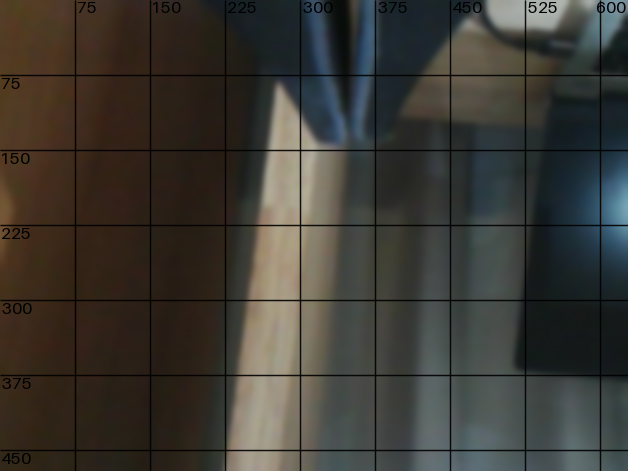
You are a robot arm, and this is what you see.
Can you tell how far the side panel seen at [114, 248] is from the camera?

roughly 18.2 in

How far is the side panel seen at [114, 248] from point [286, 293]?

roughly 10.3 in

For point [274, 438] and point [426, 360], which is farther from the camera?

point [426, 360]

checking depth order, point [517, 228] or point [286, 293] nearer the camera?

point [286, 293]

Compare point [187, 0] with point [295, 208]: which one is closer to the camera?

point [295, 208]

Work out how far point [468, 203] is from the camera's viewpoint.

roughly 25.1 in

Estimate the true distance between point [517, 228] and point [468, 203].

roughly 2.1 in

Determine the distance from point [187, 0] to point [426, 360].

roughly 14.2 in

